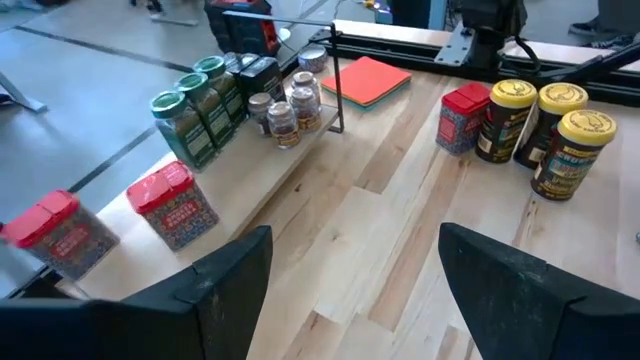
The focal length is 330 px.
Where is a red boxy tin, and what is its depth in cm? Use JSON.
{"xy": [165, 196], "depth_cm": 32.8}
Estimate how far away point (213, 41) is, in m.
2.861
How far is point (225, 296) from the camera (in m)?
0.070
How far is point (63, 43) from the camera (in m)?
3.311
